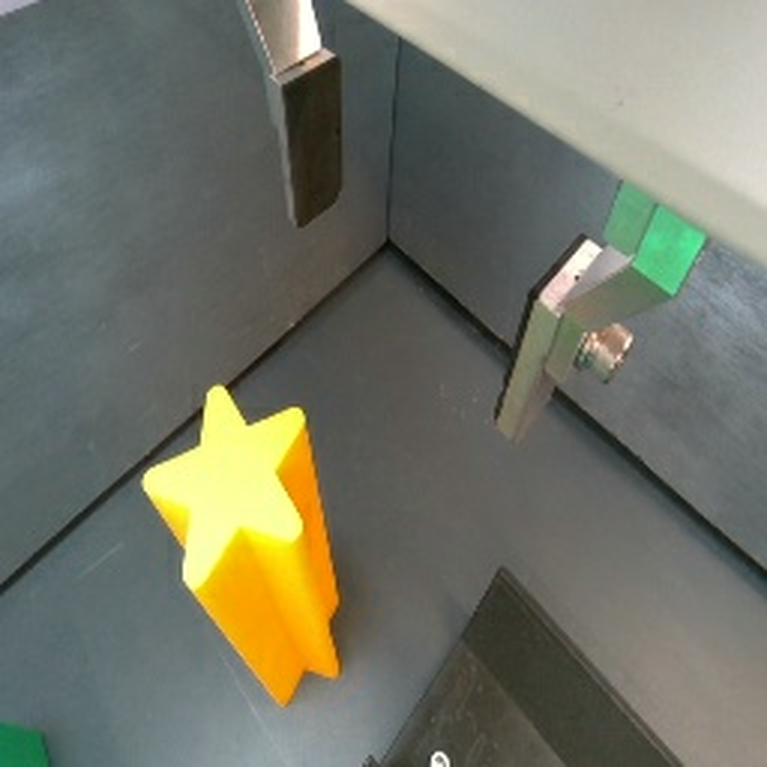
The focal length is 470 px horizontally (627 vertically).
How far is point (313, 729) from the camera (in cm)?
24.8
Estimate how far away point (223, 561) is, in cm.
14.0
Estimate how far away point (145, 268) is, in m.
0.308
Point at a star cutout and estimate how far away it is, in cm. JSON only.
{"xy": [244, 504], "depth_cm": 14.4}
